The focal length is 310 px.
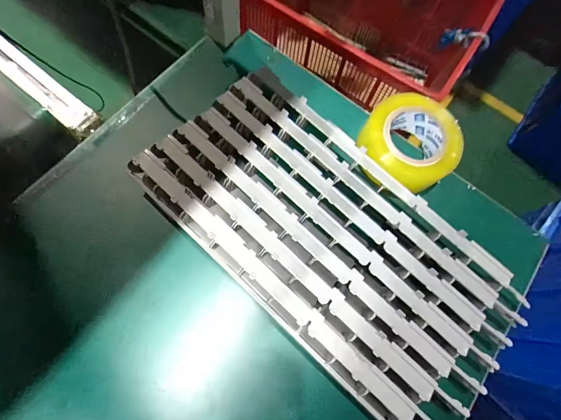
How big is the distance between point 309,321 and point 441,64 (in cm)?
144.7

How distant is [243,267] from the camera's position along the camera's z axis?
0.354m

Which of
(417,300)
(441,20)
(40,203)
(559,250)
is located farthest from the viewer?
(441,20)

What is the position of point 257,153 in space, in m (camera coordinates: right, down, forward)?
(-0.029, -0.071, 0.397)

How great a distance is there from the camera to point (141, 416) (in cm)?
36.8

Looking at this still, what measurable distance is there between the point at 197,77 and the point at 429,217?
386 millimetres

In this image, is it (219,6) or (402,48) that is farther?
(402,48)

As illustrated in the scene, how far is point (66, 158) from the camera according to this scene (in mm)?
418

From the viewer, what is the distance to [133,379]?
377 millimetres

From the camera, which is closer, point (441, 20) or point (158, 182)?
point (158, 182)

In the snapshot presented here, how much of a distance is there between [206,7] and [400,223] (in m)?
0.398

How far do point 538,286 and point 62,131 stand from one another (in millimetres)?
945

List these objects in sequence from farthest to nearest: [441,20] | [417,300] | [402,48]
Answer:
[402,48] → [441,20] → [417,300]

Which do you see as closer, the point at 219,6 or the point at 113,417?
the point at 113,417

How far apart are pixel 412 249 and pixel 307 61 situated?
3.131 ft

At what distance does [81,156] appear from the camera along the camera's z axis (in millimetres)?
421

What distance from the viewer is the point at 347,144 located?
0.413 metres

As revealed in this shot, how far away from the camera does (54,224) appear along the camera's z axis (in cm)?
39.2

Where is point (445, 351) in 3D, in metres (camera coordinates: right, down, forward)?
(0.181, 0.156, 0.347)

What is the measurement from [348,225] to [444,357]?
0.177 m

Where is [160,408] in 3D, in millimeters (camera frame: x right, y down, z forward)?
(-144, 237, 375)

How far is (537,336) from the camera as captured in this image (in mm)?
625

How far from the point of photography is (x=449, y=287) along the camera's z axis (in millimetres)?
369
